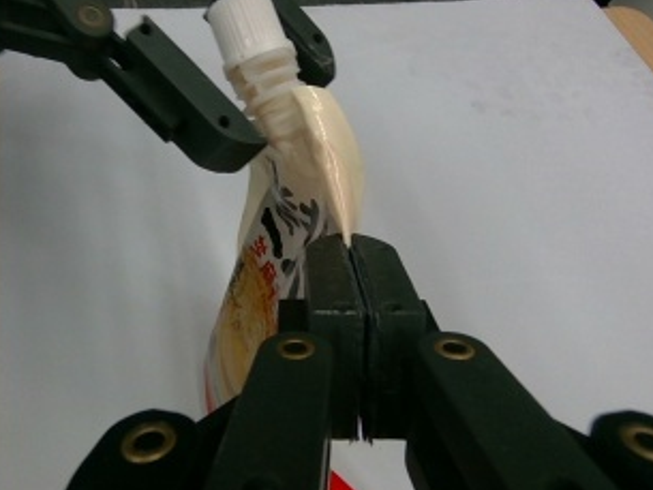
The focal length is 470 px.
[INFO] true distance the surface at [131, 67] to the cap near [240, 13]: 3.5 centimeters
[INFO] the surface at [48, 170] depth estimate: 25.9 centimeters
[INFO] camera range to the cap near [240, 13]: 9.4 centimeters
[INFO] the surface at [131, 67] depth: 11.1 centimeters
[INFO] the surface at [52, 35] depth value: 10.3 centimeters
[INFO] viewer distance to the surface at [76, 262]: 23.6 centimeters
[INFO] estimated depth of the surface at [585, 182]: 32.9 centimeters
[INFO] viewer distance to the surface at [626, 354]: 26.9 centimeters
